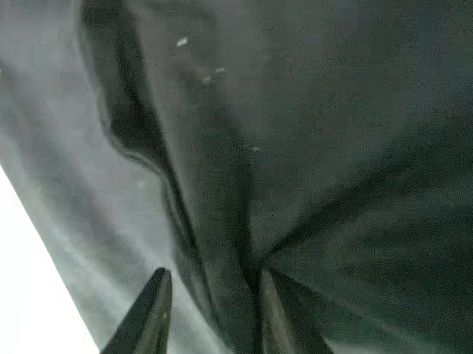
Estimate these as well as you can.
Where do I need to move, side to side and up and down, to be pointing at the black cloth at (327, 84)? In cm, please. Roughly is fine. Just the number. Use signs: + is left and down.
=> (-3, -7)
